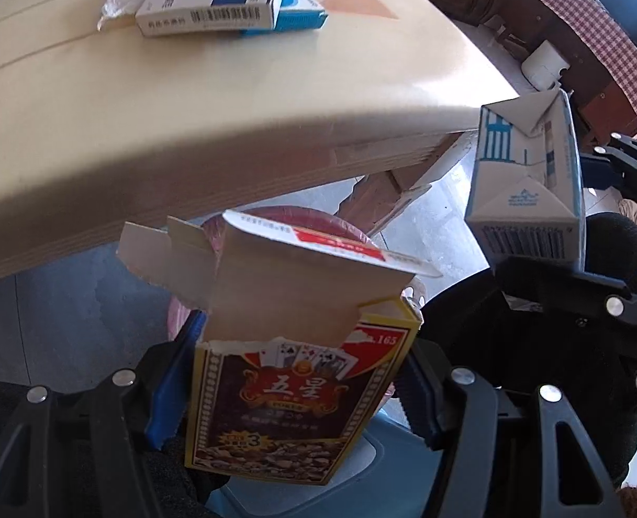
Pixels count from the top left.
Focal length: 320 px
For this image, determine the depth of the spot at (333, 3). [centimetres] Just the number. 21.6
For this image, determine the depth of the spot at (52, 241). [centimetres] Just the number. 12.8
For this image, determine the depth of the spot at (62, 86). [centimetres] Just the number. 11.6
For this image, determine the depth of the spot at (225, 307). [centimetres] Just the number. 7.6
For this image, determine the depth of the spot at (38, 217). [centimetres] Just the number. 11.0
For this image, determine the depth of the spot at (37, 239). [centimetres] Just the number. 11.9
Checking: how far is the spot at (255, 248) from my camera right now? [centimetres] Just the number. 7.0
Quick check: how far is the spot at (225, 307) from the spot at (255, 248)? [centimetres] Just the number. 1.8
